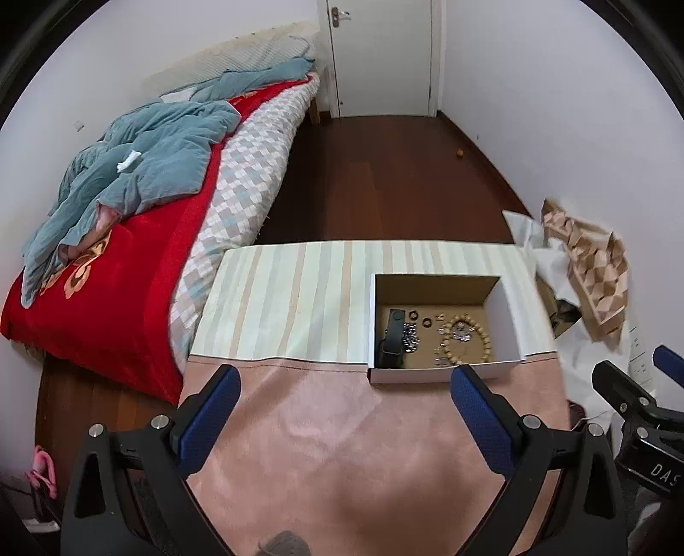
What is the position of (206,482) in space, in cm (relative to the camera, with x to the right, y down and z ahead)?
(-18.3, 25.5, 24.3)

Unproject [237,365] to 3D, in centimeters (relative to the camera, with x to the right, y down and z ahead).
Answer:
(-15.1, 10.7, 34.0)

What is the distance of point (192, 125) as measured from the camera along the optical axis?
58.1cm

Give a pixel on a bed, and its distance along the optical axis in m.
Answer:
[128,265], 0.390 m

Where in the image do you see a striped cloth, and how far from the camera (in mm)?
(299, 295), 398 mm

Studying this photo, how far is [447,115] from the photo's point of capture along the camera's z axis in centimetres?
170.1

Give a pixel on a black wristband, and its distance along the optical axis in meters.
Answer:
[391,338], 0.297 meters

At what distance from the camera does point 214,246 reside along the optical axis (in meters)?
0.447

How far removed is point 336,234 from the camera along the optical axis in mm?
1109

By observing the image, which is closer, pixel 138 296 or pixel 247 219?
pixel 138 296

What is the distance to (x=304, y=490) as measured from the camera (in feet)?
0.800

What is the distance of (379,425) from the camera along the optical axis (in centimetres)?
28.6

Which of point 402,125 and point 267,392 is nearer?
point 267,392

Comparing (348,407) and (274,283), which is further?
(274,283)

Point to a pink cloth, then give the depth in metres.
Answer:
(342,449), 0.272 metres

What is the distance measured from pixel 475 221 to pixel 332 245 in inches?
37.70

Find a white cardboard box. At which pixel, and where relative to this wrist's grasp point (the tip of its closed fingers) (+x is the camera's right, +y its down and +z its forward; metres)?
[502,323], offset (0.209, 0.008, 0.170)

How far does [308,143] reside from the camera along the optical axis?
5.420 feet

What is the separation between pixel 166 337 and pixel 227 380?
1.103 ft

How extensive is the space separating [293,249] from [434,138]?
1.749 metres

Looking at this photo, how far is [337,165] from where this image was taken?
1439 mm

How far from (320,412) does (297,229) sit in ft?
3.160

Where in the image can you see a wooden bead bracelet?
(485, 338)
